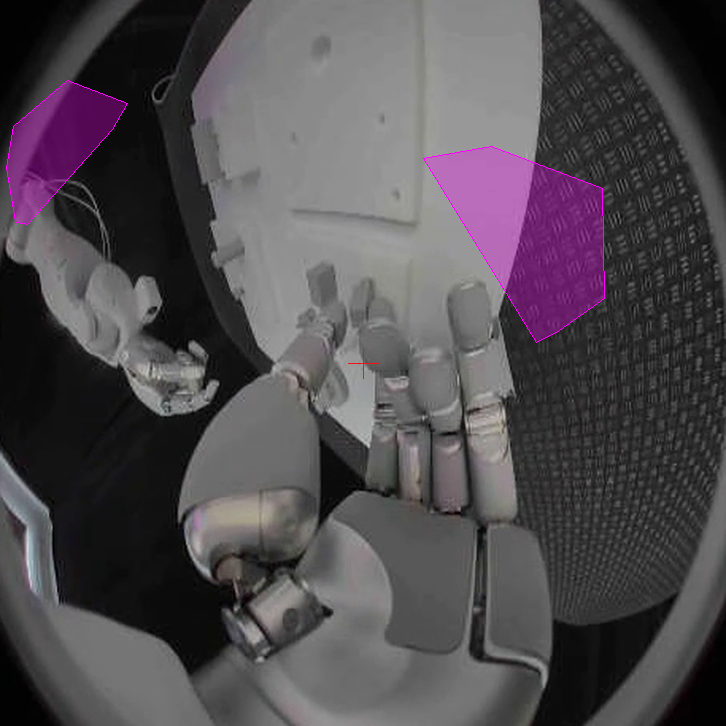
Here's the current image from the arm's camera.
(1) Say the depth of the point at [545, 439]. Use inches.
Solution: 4.3
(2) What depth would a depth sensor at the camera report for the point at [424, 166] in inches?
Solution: 3.3
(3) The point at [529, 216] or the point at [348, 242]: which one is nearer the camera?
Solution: point at [529, 216]
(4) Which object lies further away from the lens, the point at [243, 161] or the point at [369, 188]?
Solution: point at [243, 161]
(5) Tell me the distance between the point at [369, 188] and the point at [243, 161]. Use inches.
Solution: 5.1
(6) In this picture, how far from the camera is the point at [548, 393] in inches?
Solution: 3.8
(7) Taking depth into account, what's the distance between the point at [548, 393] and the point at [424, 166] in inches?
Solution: 4.7
